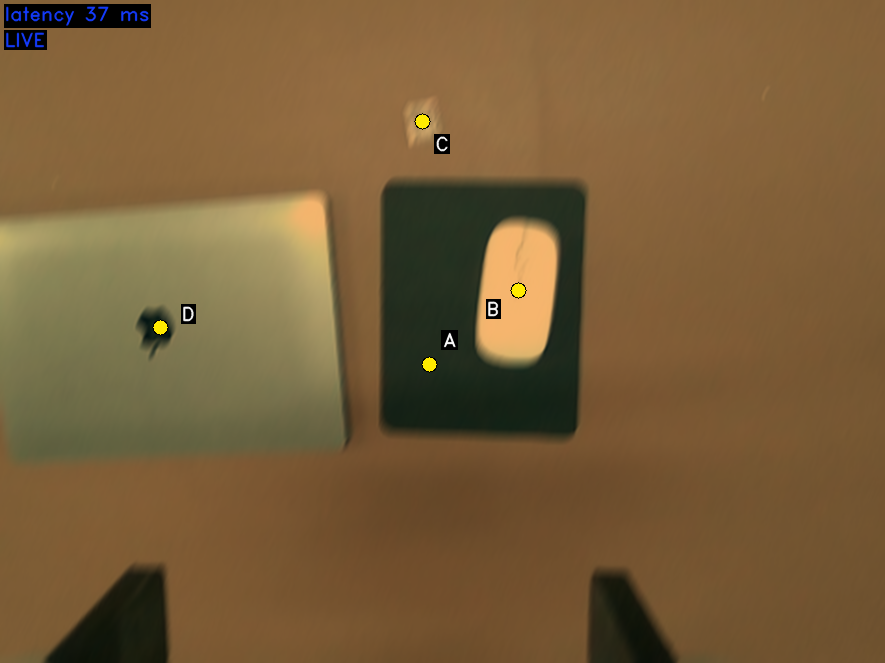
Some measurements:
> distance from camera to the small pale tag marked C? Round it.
58 centimetres
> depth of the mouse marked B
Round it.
59 centimetres
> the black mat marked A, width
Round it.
16 centimetres
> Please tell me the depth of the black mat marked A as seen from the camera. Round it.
60 centimetres
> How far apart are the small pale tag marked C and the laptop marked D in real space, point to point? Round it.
28 centimetres
